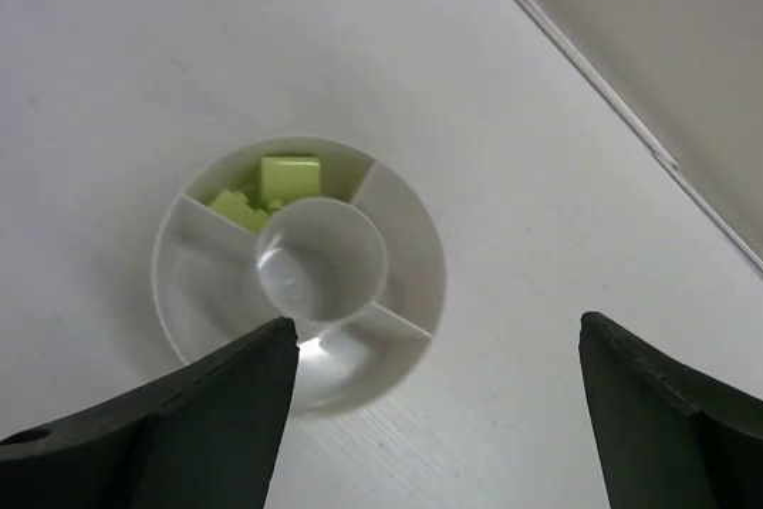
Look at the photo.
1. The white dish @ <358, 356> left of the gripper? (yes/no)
yes
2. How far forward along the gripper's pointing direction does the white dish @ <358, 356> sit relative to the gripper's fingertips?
About 10.0 cm along the axis.
